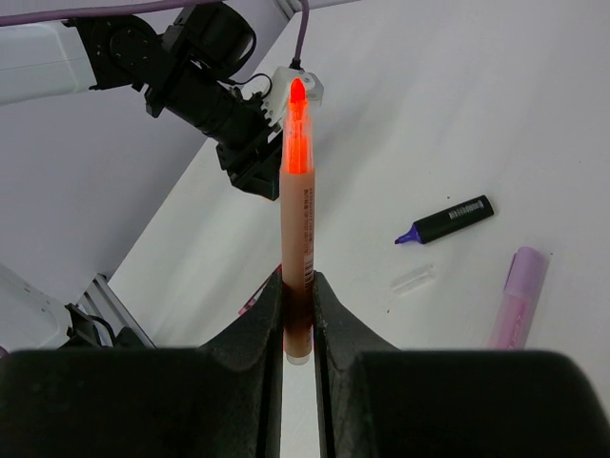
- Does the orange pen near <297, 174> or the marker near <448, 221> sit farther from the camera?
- The marker
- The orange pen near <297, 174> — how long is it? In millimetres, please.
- 97mm
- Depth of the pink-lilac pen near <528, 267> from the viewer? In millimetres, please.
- 305mm
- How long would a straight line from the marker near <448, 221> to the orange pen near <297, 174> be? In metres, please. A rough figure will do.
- 0.30m
